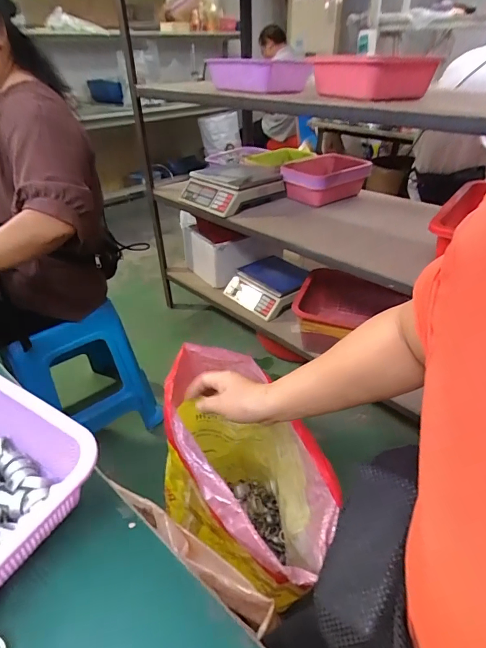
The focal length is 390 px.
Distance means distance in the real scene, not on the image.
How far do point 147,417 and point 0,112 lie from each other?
923mm

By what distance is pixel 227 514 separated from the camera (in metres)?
0.515

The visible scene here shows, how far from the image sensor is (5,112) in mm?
811

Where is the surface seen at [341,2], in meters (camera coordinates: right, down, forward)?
(0.547, -1.787, 2.165)

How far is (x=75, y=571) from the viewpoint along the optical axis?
319 millimetres

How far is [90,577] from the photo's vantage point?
31.9 cm

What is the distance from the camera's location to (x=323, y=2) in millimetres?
2015

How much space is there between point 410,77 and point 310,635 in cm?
98.4

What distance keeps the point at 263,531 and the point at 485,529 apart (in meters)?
0.807

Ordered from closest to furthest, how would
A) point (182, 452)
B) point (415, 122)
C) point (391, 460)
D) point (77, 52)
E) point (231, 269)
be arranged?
point (391, 460) < point (182, 452) < point (415, 122) < point (231, 269) < point (77, 52)

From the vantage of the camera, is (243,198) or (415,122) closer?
(415,122)

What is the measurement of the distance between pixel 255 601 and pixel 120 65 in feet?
7.944

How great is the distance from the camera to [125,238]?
2552mm

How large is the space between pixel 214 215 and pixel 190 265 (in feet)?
1.448

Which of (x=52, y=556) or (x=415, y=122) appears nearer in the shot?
(x=52, y=556)

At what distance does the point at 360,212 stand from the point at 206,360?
883 mm

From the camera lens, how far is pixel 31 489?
1.129 ft

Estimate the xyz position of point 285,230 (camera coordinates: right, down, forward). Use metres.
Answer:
(0.133, -0.288, 1.206)

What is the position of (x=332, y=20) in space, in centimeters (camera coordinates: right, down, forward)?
(49.4, -167.6, 215.6)

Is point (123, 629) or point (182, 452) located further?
point (182, 452)

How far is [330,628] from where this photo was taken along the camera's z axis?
32.2 centimetres

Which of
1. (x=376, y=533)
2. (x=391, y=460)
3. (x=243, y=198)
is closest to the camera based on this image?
(x=376, y=533)

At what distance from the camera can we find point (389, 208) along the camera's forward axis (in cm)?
130.4
